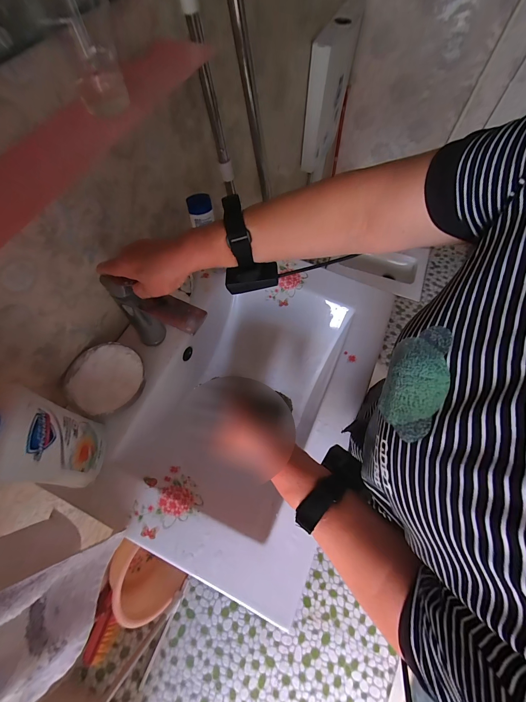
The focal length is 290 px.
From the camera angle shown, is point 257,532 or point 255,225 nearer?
point 255,225

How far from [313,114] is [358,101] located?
0.831m

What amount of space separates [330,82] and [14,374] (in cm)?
139.7

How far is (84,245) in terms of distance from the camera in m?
0.411

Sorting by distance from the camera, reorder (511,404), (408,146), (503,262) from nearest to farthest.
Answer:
1. (511,404)
2. (503,262)
3. (408,146)

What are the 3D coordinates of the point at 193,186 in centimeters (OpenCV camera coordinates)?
(-14.1, -33.4, 58.3)

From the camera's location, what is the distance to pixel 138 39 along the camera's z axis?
0.360 metres

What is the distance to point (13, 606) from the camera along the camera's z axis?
0.770ft

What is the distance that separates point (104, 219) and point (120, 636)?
1309mm

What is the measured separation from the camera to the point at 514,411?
0.160m

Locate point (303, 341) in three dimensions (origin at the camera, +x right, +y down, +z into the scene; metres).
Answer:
(0.094, -0.022, 0.661)

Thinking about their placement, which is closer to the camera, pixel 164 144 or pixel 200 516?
pixel 200 516

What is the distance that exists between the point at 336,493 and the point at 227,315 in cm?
44.8

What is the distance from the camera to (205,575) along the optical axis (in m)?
0.396

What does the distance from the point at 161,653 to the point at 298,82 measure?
1908 mm

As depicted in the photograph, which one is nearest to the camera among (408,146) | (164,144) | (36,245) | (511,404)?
(511,404)

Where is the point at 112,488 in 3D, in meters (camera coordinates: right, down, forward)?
(-0.231, 0.212, 0.441)

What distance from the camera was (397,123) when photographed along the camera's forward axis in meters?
1.762

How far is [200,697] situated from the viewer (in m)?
0.925

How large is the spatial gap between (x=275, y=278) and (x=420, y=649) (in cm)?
37.4

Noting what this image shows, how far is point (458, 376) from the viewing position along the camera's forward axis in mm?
197

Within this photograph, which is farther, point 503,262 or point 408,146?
point 408,146

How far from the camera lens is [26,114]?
0.964ft
